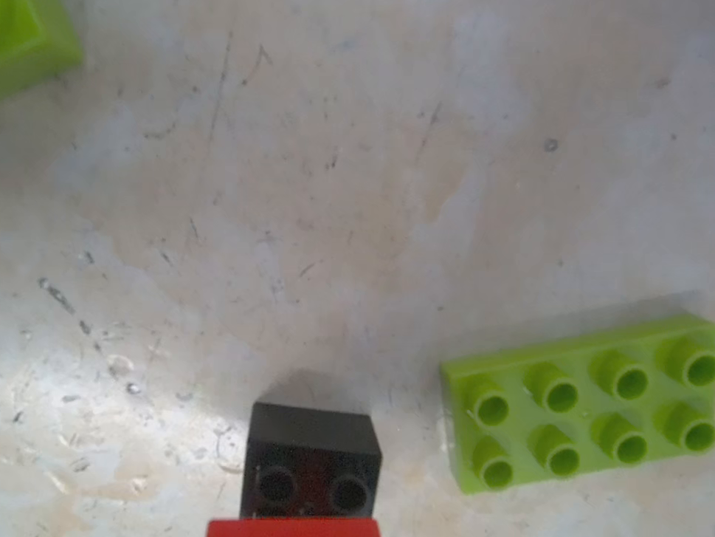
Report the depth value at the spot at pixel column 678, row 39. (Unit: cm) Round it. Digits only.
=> 12
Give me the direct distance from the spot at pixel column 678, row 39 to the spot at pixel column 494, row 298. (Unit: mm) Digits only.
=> 64
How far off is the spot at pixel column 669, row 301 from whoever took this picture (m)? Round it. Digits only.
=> 0.14
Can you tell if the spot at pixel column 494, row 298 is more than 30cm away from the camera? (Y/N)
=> N
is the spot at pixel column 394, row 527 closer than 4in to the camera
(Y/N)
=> N
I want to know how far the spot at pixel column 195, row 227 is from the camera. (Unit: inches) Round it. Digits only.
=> 5
